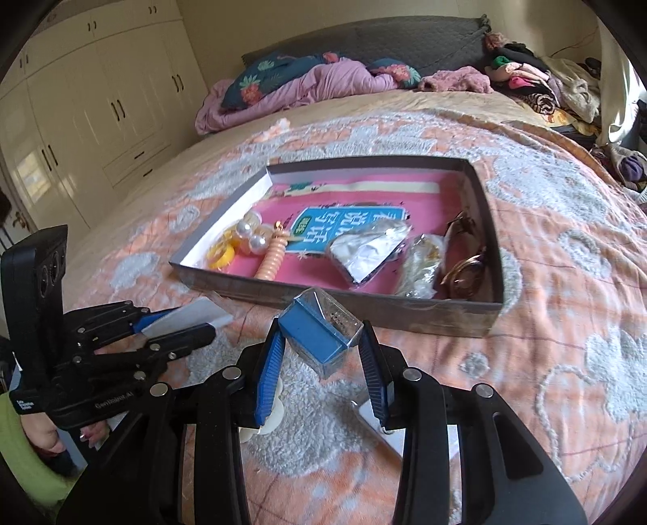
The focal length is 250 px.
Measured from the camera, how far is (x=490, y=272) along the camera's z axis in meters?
0.15

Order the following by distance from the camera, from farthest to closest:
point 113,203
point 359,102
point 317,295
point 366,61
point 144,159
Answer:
point 144,159, point 113,203, point 366,61, point 359,102, point 317,295

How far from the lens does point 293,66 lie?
1174mm

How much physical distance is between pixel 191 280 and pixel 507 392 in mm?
291

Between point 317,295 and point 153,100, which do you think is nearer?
point 317,295

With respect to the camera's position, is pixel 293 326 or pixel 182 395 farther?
pixel 293 326

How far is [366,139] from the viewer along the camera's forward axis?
1.552 feet

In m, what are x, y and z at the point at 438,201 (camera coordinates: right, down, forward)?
(0.137, -0.074, 0.260)

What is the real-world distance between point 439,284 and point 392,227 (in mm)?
64

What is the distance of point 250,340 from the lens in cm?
19.0

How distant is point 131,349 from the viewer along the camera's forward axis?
210mm

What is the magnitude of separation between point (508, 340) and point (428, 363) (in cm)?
6.2

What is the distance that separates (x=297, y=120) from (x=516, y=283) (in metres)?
0.99

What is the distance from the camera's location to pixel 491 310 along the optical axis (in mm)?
121

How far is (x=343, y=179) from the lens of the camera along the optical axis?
13.40 inches

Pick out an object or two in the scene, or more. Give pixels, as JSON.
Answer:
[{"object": "bed", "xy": [566, 363]}]

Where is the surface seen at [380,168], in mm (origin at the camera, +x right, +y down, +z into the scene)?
(80, -131, 313)

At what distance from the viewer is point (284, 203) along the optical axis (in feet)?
1.10
